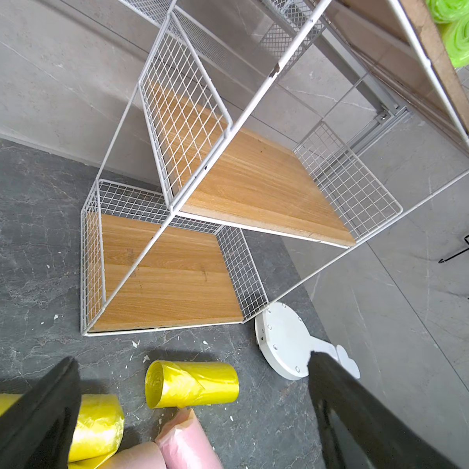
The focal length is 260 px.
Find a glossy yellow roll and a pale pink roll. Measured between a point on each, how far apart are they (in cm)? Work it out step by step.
Glossy yellow roll: at (179, 383), depth ≈ 32.5 cm
Pale pink roll: at (182, 440), depth ≈ 30.0 cm
Gap in the image plane ≈ 4.7 cm
Depth gap = 32.5 - 30.0 = 2.5 cm
Total distance = √(gap in the image plane² + depth gap²) = √(4.7² + 2.5²) = 5.3 cm
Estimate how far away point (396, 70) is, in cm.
24.4
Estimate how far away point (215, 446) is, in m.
0.355
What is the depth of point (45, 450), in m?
0.080
